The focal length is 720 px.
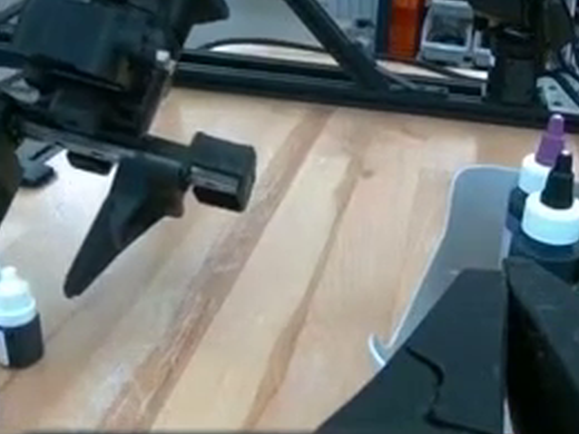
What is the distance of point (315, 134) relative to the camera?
2.113 ft

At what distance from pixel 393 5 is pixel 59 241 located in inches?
85.81

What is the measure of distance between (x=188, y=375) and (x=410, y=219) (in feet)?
0.679

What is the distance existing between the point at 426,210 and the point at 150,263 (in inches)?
7.64

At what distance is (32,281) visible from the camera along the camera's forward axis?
0.440 metres

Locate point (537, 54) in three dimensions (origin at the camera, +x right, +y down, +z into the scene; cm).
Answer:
(23.7, -15.6, 66.0)

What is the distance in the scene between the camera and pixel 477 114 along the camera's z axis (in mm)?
686

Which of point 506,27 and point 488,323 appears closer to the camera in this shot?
point 488,323

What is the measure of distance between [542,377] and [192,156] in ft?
1.049

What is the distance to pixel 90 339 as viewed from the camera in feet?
1.284

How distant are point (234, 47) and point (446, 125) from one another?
29.9cm

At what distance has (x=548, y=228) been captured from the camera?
310 mm

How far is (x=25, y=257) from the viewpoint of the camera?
1.512ft

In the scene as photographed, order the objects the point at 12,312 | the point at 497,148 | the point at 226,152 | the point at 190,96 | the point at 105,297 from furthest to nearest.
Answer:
1. the point at 190,96
2. the point at 497,148
3. the point at 105,297
4. the point at 226,152
5. the point at 12,312

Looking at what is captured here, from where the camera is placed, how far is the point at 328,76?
2.439 feet

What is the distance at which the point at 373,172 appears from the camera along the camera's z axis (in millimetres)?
576

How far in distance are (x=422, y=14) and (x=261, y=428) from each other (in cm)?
221.3

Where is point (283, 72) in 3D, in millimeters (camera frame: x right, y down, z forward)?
(-4, -152, 766)

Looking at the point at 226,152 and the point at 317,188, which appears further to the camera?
the point at 317,188

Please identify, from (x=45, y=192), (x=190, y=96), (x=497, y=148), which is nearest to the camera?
(x=45, y=192)

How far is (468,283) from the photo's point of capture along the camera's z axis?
0.305 ft

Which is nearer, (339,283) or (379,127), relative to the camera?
(339,283)

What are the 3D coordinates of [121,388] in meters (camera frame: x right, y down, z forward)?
(-0.074, 0.078, 0.359)
